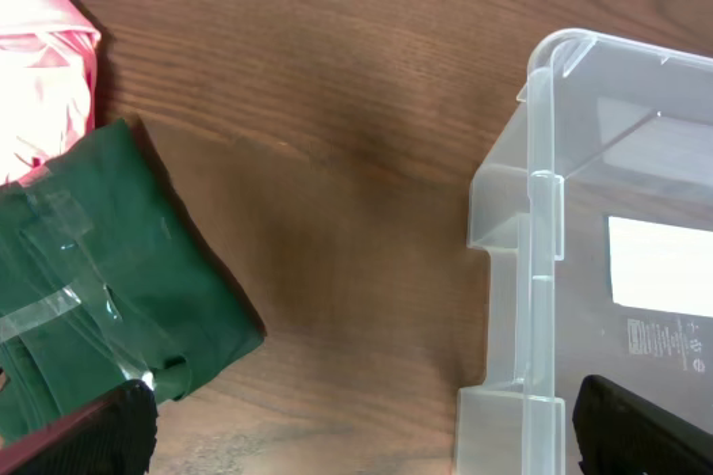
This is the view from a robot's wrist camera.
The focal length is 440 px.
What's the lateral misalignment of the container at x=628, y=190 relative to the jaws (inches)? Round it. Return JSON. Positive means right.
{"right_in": 9}
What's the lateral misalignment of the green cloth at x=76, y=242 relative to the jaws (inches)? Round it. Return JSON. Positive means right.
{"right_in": -6}
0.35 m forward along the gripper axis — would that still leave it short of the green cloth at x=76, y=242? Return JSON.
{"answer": false}
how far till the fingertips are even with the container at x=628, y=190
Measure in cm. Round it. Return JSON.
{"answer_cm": 27}
